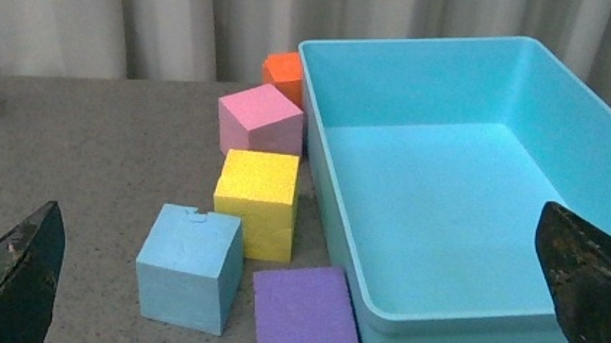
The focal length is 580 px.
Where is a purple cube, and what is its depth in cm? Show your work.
Location: (306, 326)
Opposite edges: (256, 341), (356, 335)
Size in pixels = √((356 − 256)² + (341 − 335)²) = 100 px
True size ≈ 5.8 cm
Depth = focal length × true size ÷ size in pixels = 580 × 5.8 ÷ 100 = 33.6 cm
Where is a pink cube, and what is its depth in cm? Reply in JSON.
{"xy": [258, 117], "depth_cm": 52.3}
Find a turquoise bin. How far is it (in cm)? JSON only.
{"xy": [445, 142], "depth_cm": 59.4}
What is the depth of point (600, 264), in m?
0.083
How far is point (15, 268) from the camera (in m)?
0.080
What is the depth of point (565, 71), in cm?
51.2
